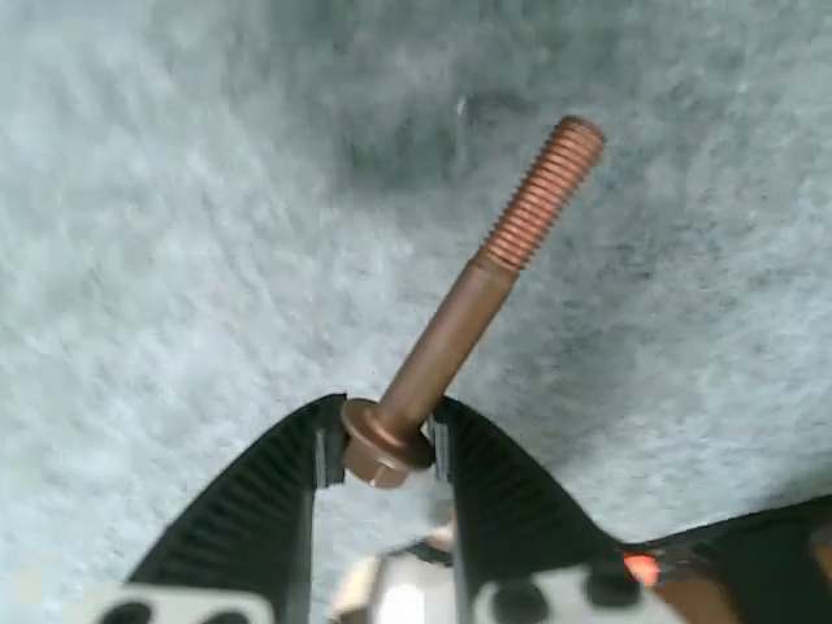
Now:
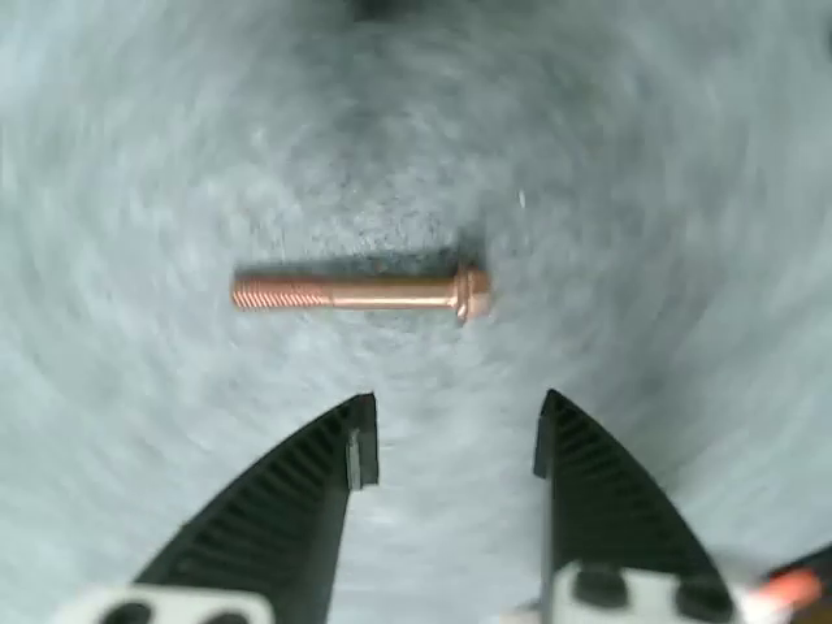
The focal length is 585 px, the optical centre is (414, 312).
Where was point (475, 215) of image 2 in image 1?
[400, 123]
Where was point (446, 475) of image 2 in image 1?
hidden
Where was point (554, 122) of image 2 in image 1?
[516, 19]
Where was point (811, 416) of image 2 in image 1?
[724, 404]
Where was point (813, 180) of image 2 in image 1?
[794, 151]
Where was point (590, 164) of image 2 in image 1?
[550, 84]
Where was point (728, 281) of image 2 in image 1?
[675, 252]
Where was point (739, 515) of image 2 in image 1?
[629, 489]
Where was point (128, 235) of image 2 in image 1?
out of view
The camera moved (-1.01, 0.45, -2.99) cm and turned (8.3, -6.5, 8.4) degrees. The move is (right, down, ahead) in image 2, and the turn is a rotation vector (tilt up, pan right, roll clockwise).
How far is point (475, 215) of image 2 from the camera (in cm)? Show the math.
Match in image 1: (400, 123)
Lens distortion: small
Without the rotation = (400, 123) rotated by (-8.3, 6.5, -8.4) degrees = (445, 212)
Shift in x = 445 − 475 = -30 px
Pixels from centre = 445 − 414 = 31 px
Depth = (focal length × move right − pixels from centre × move ahead) ÷ shift = (585 × (-1.01) − 31 × (-2.99)) ÷ (-30) = (-590.85 − (-92.69)) ÷ (-30) = -498.16 ÷ (-30) = 16.6 cm
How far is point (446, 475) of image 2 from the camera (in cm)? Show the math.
Match in image 1: hidden, so can't triangulate
Depth ≈ 21.7 cm
